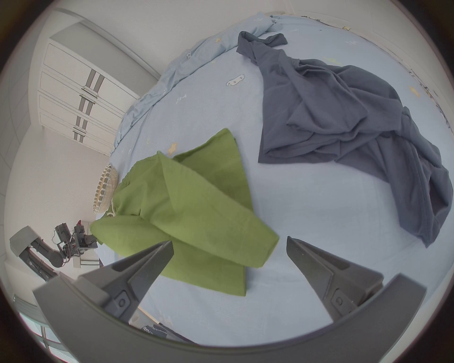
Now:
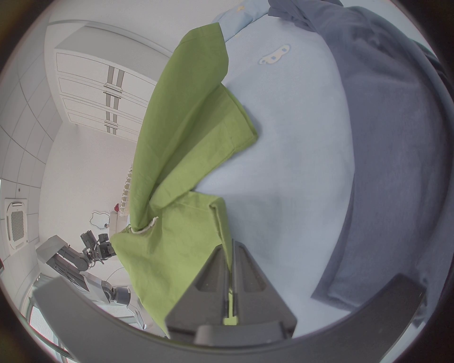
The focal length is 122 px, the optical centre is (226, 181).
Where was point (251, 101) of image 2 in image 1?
[221, 104]
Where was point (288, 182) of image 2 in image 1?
[239, 130]
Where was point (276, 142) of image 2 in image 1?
[233, 118]
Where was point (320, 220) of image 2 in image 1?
[253, 138]
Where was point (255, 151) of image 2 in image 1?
[224, 124]
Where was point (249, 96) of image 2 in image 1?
[220, 101]
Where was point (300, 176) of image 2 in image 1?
[244, 127]
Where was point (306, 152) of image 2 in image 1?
[246, 119]
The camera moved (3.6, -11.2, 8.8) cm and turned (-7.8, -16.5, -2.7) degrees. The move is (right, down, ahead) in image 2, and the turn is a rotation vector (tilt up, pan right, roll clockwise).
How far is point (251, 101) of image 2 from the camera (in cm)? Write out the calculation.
In image 1: (221, 104)
Lens distortion: too large to triangulate
Depth by eye ≈ 12.8 cm
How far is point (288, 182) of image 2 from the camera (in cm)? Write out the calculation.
In image 1: (239, 130)
Lens distortion: small
With the camera's turn undone = (239, 130) rotated by (7.8, 16.5, 2.7) degrees = (283, 105)
Parallax in y = 105 − 182 = -77 px
Pixels from centre = 105 − 181 = -76 px
Depth = (focal length × move down − pixels from centre × move ahead) / parallax = (122 × (-11.2) − (-76) × 8.8) / (-77) = (-1366.4 − (-668.8)) / (-77) = -697.6 / (-77) = 9.1 cm
